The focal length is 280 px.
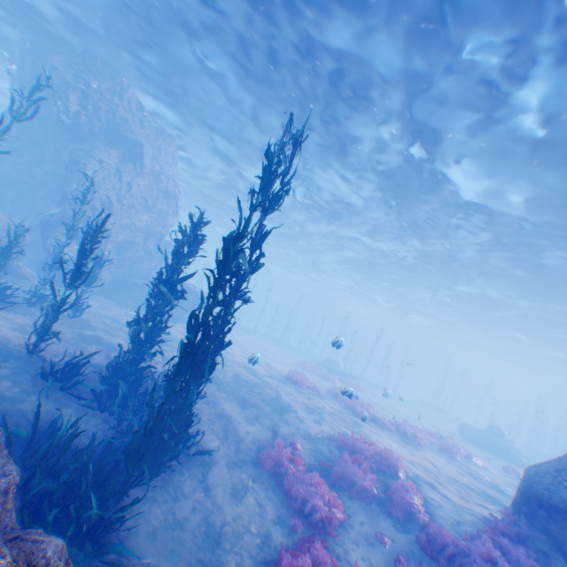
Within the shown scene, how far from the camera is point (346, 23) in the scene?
9.22 metres

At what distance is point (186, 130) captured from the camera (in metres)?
19.8

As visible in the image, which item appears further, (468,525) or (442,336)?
(442,336)

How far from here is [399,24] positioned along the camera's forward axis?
8.66 meters

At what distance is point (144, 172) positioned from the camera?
19250 mm

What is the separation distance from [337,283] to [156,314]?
41366mm

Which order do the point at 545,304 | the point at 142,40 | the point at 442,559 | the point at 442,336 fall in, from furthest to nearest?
the point at 442,336, the point at 545,304, the point at 142,40, the point at 442,559

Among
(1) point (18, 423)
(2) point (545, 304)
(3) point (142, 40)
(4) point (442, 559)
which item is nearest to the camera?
(1) point (18, 423)

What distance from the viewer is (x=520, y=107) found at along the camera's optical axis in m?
9.52

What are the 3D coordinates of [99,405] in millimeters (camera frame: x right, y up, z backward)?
(-4605, -3051, -7102)

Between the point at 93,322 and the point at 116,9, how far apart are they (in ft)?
44.8

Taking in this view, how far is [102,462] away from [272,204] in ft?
21.2

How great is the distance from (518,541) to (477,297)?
2502 centimetres

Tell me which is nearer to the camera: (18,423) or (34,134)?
(18,423)

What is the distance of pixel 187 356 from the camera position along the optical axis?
5.64m

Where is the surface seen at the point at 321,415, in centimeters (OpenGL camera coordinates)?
(168, -591, -1264)

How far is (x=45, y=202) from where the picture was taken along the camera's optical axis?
17.8m

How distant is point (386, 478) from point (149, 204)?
2120 cm

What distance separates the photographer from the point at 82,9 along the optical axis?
13.2 metres

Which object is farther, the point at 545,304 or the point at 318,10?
the point at 545,304

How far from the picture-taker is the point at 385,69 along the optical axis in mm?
10125

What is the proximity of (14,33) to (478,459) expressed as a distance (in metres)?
37.1

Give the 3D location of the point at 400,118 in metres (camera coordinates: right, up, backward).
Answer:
(4.88, 6.88, -11.80)
